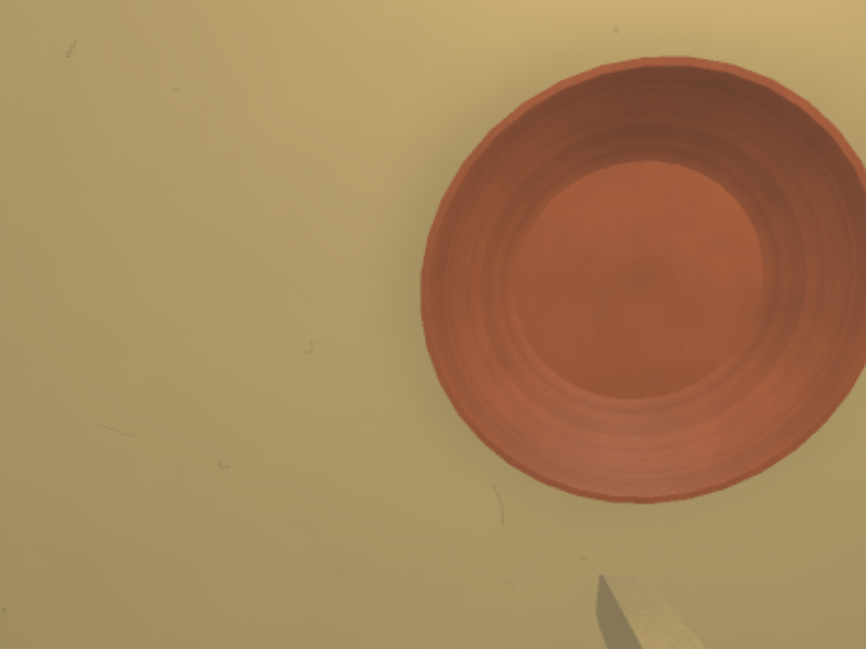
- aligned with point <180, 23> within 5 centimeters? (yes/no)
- no
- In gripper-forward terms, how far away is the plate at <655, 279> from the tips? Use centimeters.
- 22.9 centimeters
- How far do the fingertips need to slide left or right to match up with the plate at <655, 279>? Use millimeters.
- right by 131 millimeters
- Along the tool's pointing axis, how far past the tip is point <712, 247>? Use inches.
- 8.9 inches
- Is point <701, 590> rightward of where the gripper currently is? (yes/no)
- yes
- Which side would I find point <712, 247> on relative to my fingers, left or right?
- right
